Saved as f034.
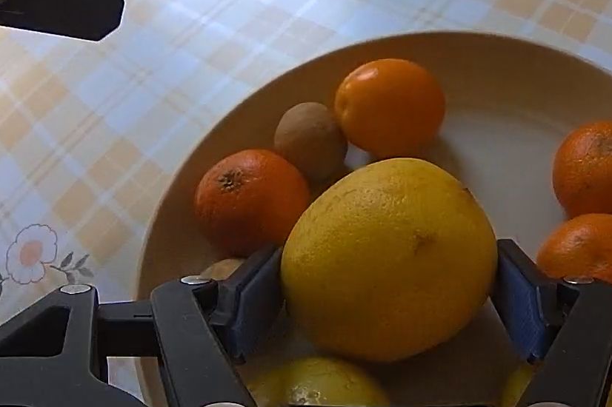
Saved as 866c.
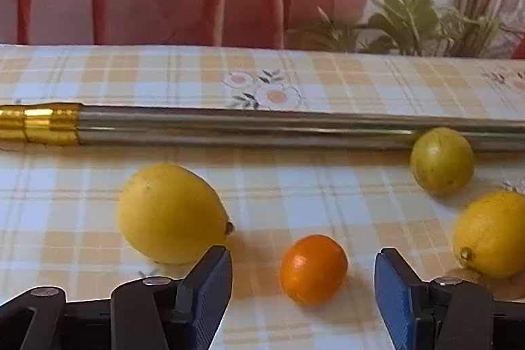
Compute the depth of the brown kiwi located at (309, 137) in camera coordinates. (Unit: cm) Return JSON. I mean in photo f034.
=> {"answer_cm": 19.8}
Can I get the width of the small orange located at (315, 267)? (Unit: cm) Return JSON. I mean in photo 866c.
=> {"answer_cm": 4.0}
